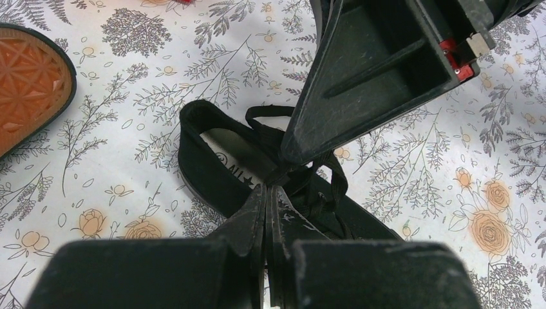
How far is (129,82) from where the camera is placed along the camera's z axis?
0.809 feet

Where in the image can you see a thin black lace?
[335,183]

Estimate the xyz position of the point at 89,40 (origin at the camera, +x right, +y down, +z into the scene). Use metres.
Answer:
(-0.171, -0.108, 0.254)

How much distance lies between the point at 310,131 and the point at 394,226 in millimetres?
168

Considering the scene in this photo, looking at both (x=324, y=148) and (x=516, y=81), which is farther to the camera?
(x=516, y=81)

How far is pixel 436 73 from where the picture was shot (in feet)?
0.386

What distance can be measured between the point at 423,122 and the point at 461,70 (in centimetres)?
18.7

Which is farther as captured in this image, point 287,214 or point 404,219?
point 404,219

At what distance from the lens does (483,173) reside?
284 millimetres

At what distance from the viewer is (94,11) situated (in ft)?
0.868

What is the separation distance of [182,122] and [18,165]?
0.147 m

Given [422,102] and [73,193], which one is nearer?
[422,102]

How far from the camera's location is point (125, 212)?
0.210 m

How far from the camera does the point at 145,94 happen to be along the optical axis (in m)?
0.245

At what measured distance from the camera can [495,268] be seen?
0.822 ft

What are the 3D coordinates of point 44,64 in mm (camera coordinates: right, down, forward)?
(-160, -65, 191)

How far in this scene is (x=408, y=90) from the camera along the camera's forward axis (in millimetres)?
127

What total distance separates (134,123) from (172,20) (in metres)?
0.118
